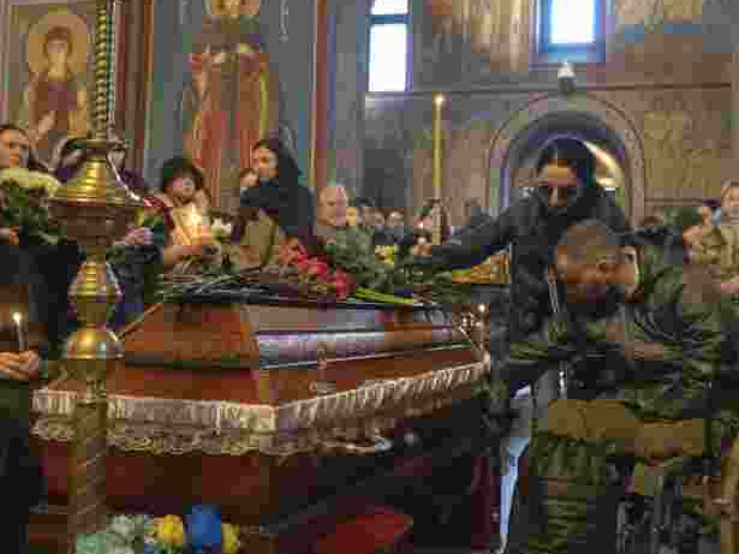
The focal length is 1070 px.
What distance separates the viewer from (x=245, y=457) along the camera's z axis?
2.43m

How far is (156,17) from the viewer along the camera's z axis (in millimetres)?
10142

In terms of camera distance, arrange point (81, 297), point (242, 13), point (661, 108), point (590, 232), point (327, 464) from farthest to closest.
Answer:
point (661, 108) → point (242, 13) → point (590, 232) → point (327, 464) → point (81, 297)

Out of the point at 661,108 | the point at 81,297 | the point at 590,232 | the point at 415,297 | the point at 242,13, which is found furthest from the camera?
the point at 661,108

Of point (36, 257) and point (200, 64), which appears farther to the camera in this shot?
point (200, 64)

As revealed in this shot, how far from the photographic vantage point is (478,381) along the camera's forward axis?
425cm

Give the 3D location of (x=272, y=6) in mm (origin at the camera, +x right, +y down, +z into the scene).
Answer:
(-907, -2521, 9877)

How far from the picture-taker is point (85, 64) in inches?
396

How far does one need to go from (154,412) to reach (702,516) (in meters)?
1.79

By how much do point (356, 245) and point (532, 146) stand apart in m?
16.5

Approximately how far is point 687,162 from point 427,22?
5.45 meters

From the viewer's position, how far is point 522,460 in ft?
11.1

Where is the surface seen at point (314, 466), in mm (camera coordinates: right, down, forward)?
(-137, 472, 2663)

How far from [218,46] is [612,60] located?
36.0ft

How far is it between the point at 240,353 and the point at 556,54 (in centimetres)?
1806

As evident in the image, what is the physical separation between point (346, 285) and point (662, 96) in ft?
54.7

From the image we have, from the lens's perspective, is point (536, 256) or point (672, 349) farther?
point (536, 256)

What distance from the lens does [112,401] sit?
2.52 metres

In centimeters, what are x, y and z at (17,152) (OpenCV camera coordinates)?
(-148, -53, 448)

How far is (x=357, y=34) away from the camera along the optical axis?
34.2 ft

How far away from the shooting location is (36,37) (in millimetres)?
10160

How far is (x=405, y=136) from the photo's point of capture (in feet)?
66.0

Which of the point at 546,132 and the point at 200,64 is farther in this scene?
the point at 546,132
